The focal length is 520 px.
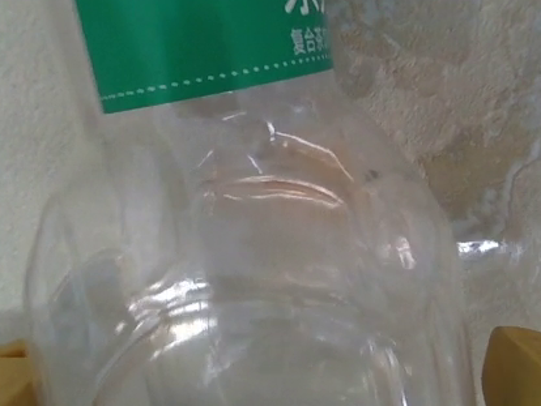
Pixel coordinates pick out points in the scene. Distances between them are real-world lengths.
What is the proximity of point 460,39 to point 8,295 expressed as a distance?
0.405 ft

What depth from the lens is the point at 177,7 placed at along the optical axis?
0.07m

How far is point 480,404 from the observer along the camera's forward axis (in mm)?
133

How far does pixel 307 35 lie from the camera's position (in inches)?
3.00

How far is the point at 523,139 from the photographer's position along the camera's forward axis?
10.0cm

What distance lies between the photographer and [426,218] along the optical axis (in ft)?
0.36

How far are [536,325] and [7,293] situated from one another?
13.0 centimetres

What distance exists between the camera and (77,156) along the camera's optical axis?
0.12m

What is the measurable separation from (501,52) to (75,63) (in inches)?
3.33

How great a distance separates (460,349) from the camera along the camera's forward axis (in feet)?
0.39

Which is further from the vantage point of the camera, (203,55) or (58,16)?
(58,16)

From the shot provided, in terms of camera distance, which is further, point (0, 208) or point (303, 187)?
point (0, 208)

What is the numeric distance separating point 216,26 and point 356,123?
4.2 cm

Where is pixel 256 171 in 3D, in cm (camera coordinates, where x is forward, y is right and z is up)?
(8.4, -0.2, 0.5)

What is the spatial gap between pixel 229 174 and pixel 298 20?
0.03 m

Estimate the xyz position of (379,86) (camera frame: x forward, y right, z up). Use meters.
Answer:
(0.099, 0.022, 0.023)

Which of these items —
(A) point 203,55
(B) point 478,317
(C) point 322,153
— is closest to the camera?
(A) point 203,55

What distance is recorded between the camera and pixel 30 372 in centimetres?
7.6

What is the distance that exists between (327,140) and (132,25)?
42 mm

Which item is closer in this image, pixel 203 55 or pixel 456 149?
pixel 203 55

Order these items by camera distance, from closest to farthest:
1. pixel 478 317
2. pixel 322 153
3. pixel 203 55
pixel 203 55
pixel 322 153
pixel 478 317

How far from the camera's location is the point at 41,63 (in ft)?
0.35

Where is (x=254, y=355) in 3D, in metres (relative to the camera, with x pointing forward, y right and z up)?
(0.074, -0.002, -0.021)
